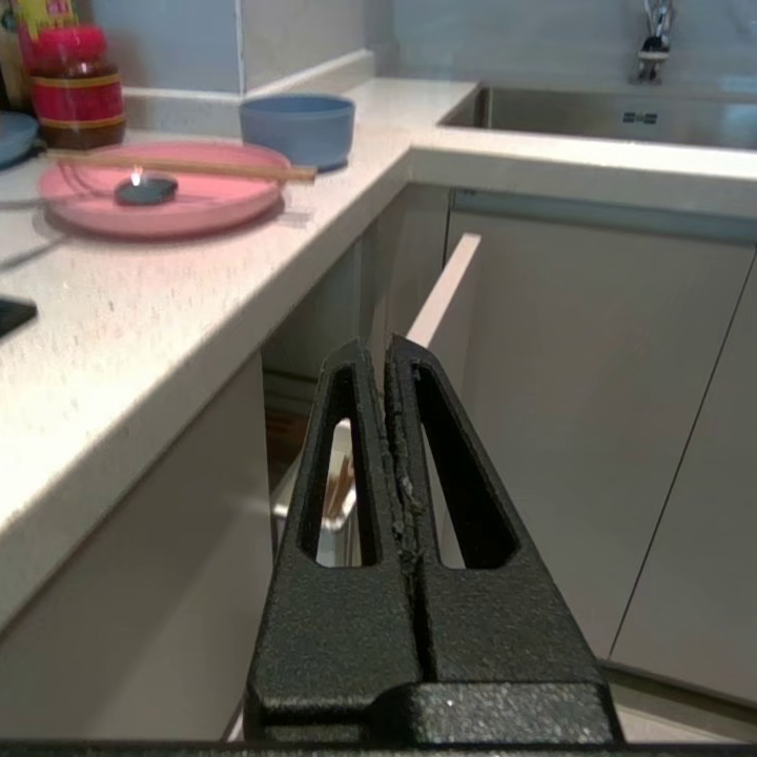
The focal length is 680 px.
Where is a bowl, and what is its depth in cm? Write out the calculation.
Pixel: (298, 124)
Edge pixels: (240, 125), (352, 135)
Apparent size = √((352 − 240)² + (135 − 125)²) = 112 px
True size ≈ 10.7 cm
Depth = focal length × true size / apparent size = 680 × 10.7 / 112 = 65.0 cm
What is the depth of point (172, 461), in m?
0.42
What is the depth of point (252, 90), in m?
0.78
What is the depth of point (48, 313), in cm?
39.7
